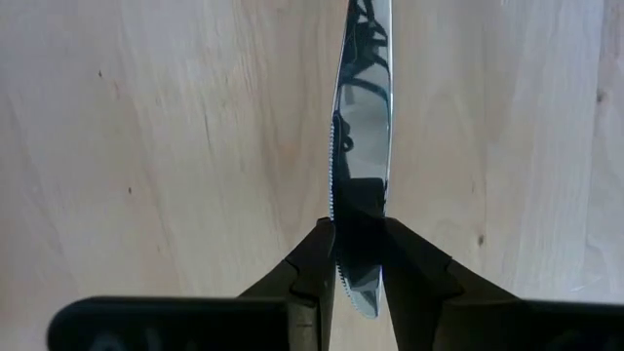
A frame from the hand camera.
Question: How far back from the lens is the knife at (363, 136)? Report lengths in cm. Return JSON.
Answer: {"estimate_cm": 8.7}

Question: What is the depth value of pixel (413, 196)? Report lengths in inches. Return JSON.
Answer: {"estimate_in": 5.4}

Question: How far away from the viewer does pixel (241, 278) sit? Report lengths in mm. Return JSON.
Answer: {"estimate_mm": 142}

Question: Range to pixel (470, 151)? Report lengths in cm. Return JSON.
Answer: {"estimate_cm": 13.3}

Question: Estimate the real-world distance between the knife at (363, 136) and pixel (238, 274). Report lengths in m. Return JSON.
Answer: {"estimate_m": 0.091}

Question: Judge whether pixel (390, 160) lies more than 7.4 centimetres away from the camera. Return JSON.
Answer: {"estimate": true}

